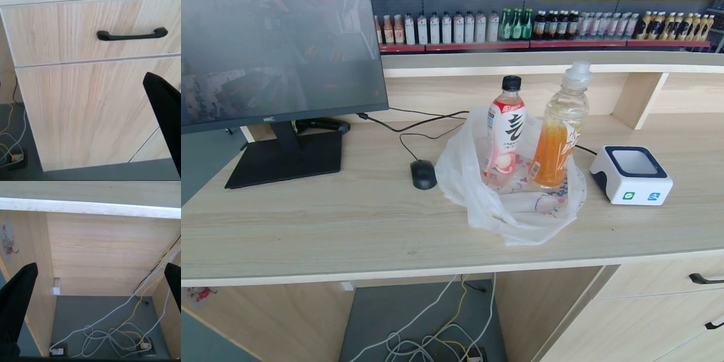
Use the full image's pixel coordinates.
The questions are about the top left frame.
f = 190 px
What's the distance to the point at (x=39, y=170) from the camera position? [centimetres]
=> roughly 102.6 centimetres
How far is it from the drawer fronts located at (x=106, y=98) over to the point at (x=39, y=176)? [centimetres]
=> roughly 71.0 centimetres
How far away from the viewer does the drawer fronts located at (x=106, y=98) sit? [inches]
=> roughly 22.3 inches
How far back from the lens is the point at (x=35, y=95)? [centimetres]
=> roughly 48.0 centimetres
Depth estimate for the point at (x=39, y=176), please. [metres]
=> roughly 1.010 metres
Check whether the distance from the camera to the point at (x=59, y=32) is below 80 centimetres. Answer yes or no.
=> yes
